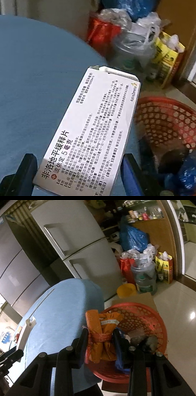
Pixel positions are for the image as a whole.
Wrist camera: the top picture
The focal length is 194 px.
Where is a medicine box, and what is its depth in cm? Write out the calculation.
Location: (93, 137)
Endpoints: (60, 122), (125, 146)
Apparent size = sqrt((125 - 60)**2 + (146 - 122)**2) = 69 px
True size ~ 4.4 cm
Distance from the camera = focal length * true size / apparent size = 194 * 4.4 / 69 = 12.4 cm
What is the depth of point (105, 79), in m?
0.147
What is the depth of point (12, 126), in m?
0.252
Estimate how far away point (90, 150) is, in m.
0.114
